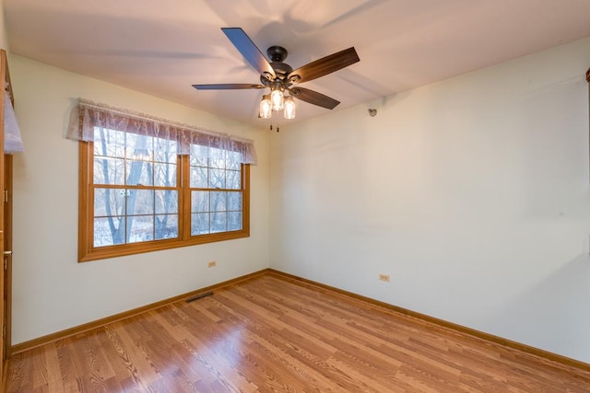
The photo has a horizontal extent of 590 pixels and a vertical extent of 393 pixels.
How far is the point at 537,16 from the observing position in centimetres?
168

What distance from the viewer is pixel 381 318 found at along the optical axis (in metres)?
2.76

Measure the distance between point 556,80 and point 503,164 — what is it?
754 millimetres

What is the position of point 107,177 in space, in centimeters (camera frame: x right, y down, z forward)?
(-205, -21, 266)

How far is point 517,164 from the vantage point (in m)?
2.20

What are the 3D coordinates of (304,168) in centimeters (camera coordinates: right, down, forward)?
(15, -44, 388)

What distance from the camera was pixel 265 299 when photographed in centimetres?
323

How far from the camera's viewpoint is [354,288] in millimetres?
3277

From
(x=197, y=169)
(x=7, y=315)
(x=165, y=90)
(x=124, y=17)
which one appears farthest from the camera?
(x=197, y=169)

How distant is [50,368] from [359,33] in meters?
3.57

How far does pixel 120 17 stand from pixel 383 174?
9.33ft

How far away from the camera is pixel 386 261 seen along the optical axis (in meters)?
2.99

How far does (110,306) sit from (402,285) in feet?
10.7

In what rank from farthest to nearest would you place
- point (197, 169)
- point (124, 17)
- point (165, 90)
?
1. point (197, 169)
2. point (165, 90)
3. point (124, 17)

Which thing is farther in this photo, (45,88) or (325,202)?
(325,202)

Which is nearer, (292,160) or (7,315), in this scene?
(7,315)

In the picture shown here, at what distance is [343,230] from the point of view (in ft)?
11.2

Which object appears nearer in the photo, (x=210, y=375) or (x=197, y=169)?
(x=210, y=375)

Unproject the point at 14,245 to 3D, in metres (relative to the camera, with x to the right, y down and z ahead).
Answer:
(-2.46, 0.43, 2.13)

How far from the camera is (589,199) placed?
1924 millimetres

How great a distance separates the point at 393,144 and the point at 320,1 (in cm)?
183

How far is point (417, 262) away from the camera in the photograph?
276 cm

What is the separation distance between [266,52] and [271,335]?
2618 mm
